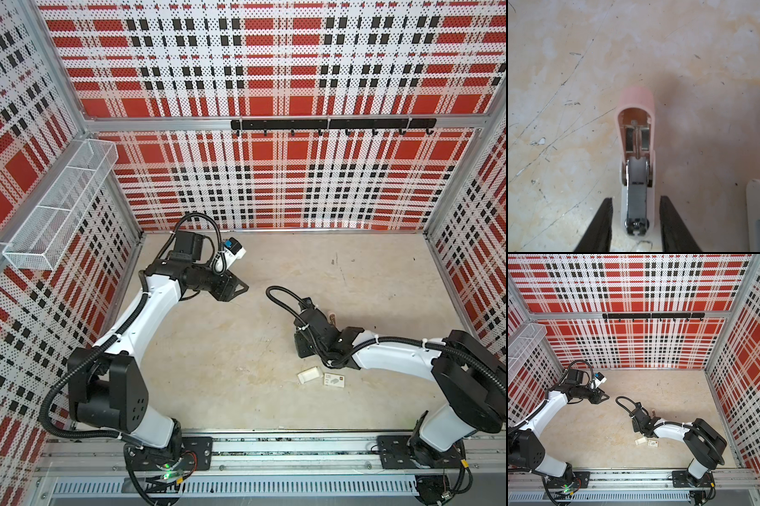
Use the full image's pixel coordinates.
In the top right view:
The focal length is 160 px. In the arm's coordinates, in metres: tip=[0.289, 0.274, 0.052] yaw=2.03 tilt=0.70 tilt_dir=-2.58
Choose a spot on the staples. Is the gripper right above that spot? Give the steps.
Staples: pixel (636, 205)
Where the gripper would land: (635, 198)
Error right in the picture ≈ 0.001 m
Error up in the picture ≈ -0.005 m
Picture right, in the arm's axes = (cos(yaw), sin(yaw)) = (cos(2.03), sin(2.03)) = (-0.443, 0.896)
Picture up, in the arm's axes = (-sin(yaw), cos(yaw)) = (-0.896, -0.443)
Move = error right * picture right + error up * picture up = 0.001 * (-0.443, 0.896) + (-0.005) * (-0.896, -0.443) = (0.004, 0.003) m
Target = tip + move = (0.289, 0.274) + (0.004, 0.003) = (0.293, 0.277) m
Distance to move = sqrt(0.004^2 + 0.003^2) = 0.005 m
Lined up (within 0.02 m)? 0.005 < 0.02, so yes
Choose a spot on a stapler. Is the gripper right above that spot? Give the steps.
Stapler: pixel (636, 152)
Where the gripper would land: (635, 198)
Error right in the picture ≈ 0.002 m
Error up in the picture ≈ 0.031 m
Picture right, in the arm's axes = (cos(yaw), sin(yaw)) = (cos(2.03), sin(2.03)) = (-0.443, 0.896)
Picture up, in the arm's axes = (-sin(yaw), cos(yaw)) = (-0.896, -0.443)
Move = error right * picture right + error up * picture up = 0.002 * (-0.443, 0.896) + 0.031 * (-0.896, -0.443) = (-0.029, -0.012) m
Target = tip + move = (0.289, 0.274) + (-0.029, -0.012) = (0.260, 0.262) m
Distance to move = sqrt((-0.029)^2 + (-0.012)^2) = 0.031 m
Lined up (within 0.02 m)? 0.031 >= 0.02, so no
